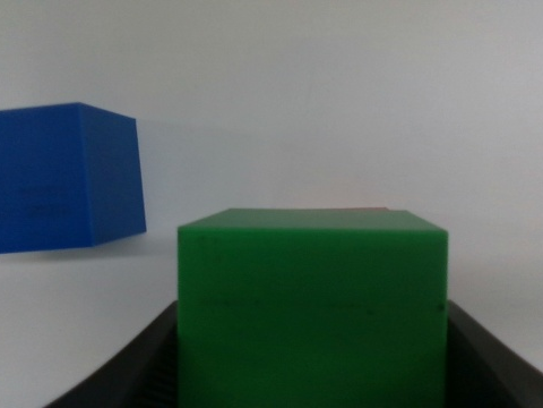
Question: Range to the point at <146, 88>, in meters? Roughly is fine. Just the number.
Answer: 0.22

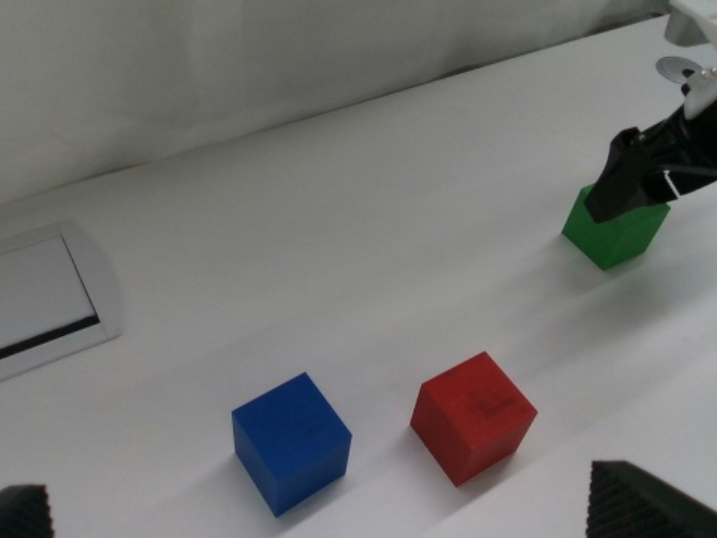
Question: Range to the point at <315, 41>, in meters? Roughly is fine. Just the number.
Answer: 0.58

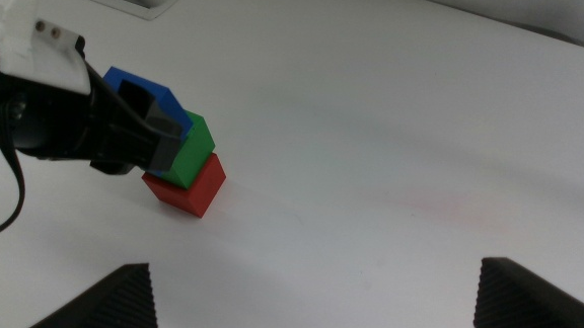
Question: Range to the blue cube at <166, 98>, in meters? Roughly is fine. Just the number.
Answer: 0.34

